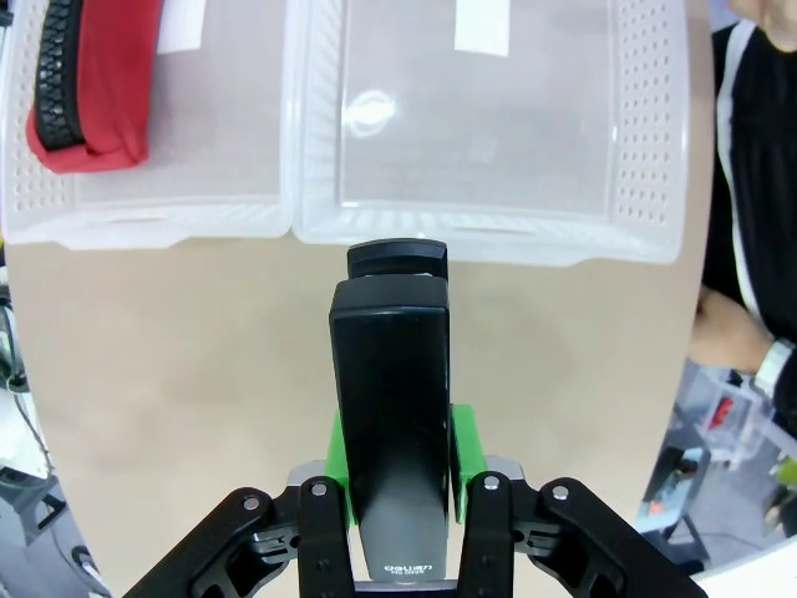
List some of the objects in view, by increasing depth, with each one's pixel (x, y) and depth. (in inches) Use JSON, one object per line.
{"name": "red pencil case", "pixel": [90, 110], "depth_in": 7.4}
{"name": "clear plastic bin", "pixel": [568, 145], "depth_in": 10.8}
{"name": "clear plastic bin", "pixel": [212, 168], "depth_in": 11.0}
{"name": "white wristwatch", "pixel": [766, 379], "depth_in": 12.5}
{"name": "clear plastic bin", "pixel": [731, 420], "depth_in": 52.0}

